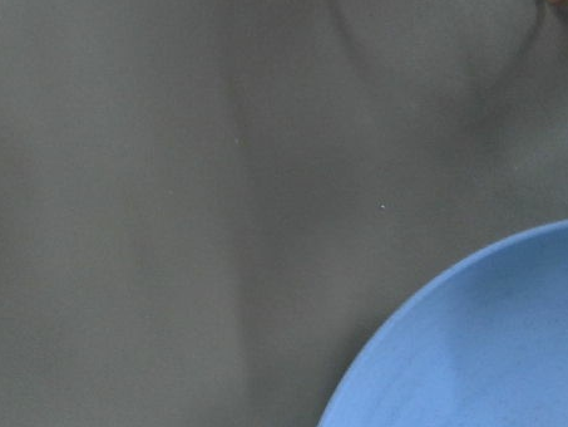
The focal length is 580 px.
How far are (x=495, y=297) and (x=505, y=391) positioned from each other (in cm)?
3.6

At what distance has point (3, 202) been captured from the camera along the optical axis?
0.645 ft

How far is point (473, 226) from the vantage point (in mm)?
216

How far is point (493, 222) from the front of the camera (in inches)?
8.54

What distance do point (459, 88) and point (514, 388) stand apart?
0.110m

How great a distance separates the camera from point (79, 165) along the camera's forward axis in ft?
0.660

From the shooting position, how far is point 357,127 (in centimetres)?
21.4

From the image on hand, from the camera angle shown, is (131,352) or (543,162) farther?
(543,162)

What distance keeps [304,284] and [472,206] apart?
0.068m

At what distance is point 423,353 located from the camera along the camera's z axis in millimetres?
195

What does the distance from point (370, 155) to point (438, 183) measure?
2.7 cm

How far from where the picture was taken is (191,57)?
210mm

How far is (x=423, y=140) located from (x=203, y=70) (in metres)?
0.084

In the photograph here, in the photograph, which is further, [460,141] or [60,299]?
[460,141]

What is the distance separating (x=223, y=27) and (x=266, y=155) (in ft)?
0.162

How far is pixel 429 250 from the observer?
213 mm

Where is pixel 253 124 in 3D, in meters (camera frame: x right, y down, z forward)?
(-0.011, -0.032, 0.210)

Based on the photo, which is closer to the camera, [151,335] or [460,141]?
[151,335]

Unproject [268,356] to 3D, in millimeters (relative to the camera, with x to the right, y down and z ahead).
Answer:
(-5, 49, 201)

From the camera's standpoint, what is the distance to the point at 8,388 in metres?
0.189

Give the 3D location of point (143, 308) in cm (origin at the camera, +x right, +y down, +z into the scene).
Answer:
(-4.8, 3.3, 19.8)
